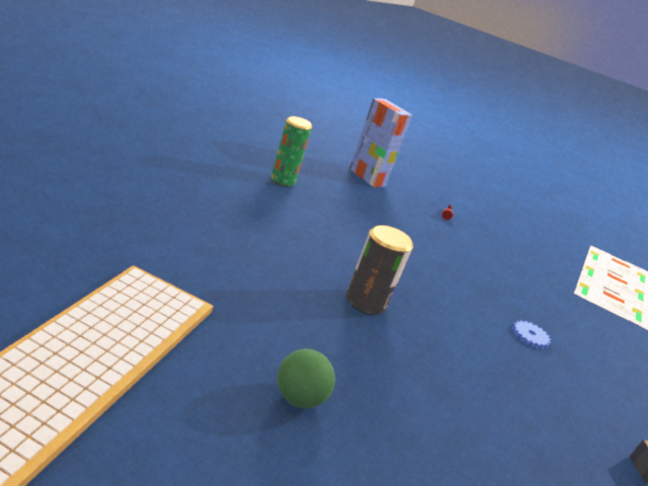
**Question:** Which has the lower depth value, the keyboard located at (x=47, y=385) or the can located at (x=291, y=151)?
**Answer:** the keyboard

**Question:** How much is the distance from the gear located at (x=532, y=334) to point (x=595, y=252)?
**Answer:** approx. 0.52 m

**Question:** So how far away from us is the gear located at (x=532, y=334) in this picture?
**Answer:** approx. 0.95 m

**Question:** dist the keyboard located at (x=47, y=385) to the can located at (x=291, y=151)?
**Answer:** approx. 0.70 m

